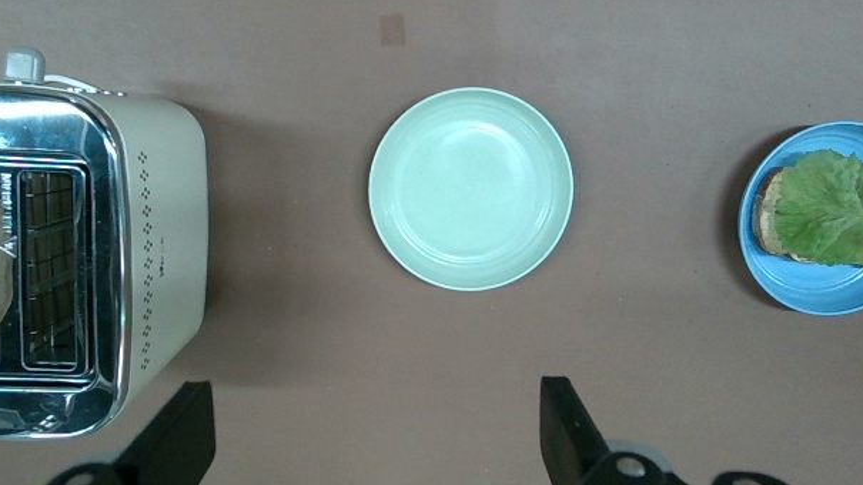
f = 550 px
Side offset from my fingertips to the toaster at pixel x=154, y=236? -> Roughly 18.9cm left.
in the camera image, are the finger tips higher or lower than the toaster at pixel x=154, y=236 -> In the camera image, the finger tips appear lower than the toaster at pixel x=154, y=236.
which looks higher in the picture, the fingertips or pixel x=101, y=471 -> In the picture, the fingertips appear higher than pixel x=101, y=471.
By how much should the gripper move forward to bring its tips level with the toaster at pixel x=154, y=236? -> Roughly 25.5cm ahead of the tips.
